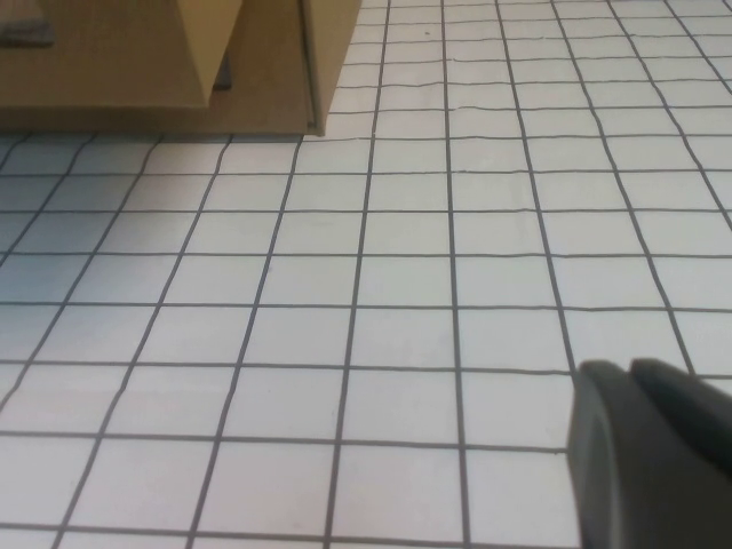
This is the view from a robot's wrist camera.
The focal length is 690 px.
<question>Taking the point at (x=471, y=357) as the closer one, how much farther is the point at (x=141, y=173)?</question>
<answer>Approximately 13.1 cm</answer>
<question>Which one is more distant from the lens: the point at (x=454, y=200) or the point at (x=190, y=447)?</question>
<answer>The point at (x=454, y=200)</answer>
<question>How far do you reckon the point at (x=141, y=173) is from the point at (x=565, y=337)?</question>
<answer>Approximately 27.4 cm</answer>
<question>Along the viewing direction, how far away is the point at (x=383, y=446)?</question>
<answer>Approximately 26.7 cm</answer>
<question>From the camera, how far is the point at (x=565, y=337)?</question>
<answer>Approximately 30.6 cm</answer>
